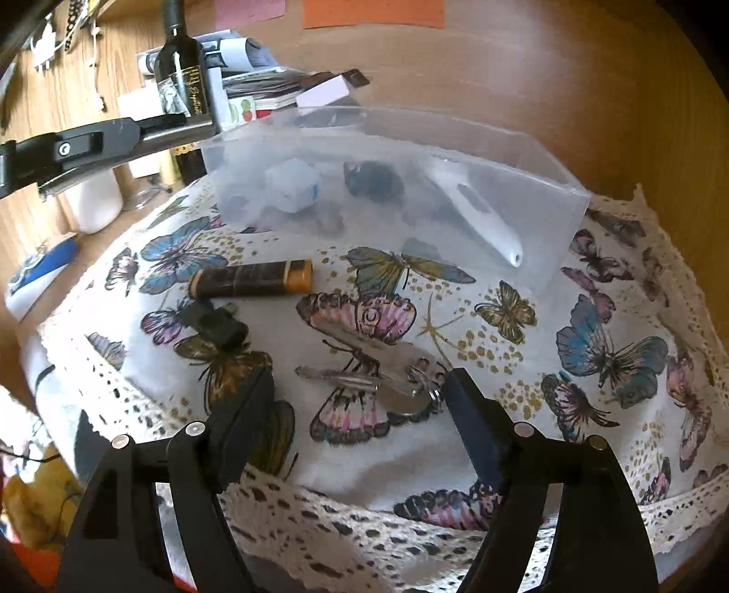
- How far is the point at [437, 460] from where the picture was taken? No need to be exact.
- Around 9 centimeters
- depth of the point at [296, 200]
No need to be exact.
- Around 17 centimeters
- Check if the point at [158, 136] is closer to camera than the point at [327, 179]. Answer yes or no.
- Yes
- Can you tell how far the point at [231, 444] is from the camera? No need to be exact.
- Around 7 centimeters
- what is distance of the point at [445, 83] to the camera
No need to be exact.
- Around 29 centimeters
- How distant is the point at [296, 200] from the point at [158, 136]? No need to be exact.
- Around 10 centimeters
